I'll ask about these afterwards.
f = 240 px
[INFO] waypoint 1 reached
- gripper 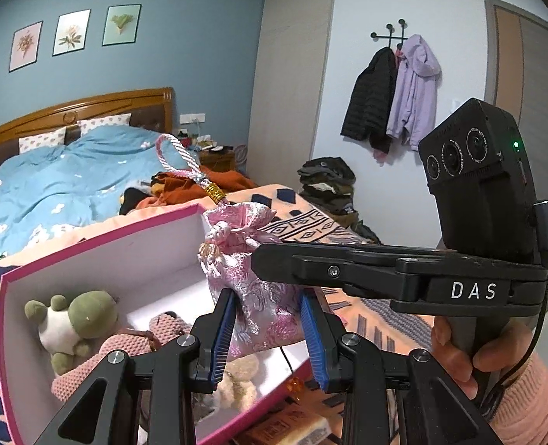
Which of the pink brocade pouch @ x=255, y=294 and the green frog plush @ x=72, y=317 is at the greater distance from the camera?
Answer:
the green frog plush
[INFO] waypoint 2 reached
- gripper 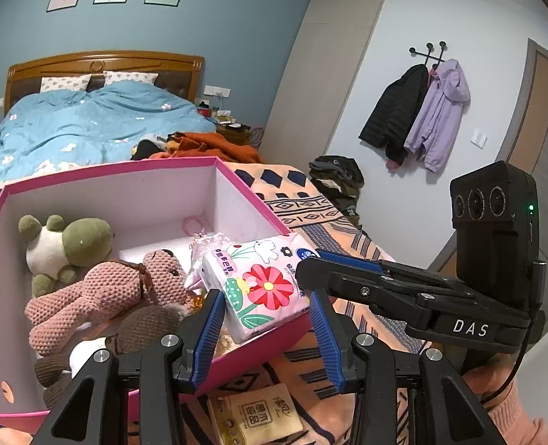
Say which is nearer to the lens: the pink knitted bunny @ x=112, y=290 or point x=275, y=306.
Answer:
point x=275, y=306
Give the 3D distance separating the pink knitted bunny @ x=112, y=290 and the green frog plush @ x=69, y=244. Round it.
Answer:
about 9 cm
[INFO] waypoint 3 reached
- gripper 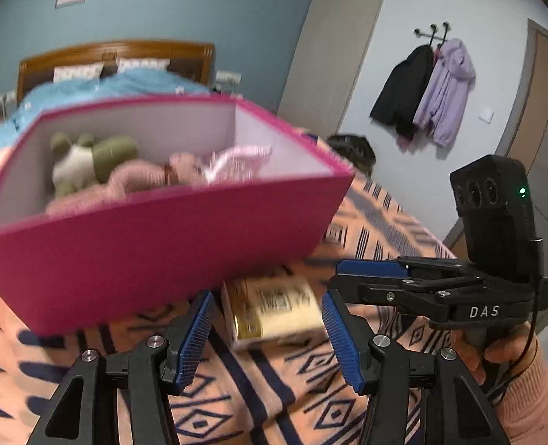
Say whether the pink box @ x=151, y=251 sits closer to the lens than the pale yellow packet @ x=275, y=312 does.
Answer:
yep
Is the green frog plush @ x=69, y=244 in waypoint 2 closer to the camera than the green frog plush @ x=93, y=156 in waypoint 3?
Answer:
yep
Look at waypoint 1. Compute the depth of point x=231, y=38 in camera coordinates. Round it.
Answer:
about 174 cm
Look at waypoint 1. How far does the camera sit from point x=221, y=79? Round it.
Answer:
about 192 cm
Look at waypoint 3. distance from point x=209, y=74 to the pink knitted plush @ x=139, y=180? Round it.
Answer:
about 215 cm
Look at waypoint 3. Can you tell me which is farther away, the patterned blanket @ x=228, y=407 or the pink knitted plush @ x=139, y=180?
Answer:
the pink knitted plush
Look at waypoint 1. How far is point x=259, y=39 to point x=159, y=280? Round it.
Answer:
about 248 cm
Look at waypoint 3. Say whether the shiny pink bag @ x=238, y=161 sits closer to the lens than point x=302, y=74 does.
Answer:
yep
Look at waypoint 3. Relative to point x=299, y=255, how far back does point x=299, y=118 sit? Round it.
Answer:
about 188 cm
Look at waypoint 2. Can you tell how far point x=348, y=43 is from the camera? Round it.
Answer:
about 145 cm
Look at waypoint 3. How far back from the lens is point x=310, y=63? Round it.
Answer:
about 186 cm
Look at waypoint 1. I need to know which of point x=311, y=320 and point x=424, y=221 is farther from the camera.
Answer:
point x=424, y=221
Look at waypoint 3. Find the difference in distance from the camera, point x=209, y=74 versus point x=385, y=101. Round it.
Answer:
about 50 cm
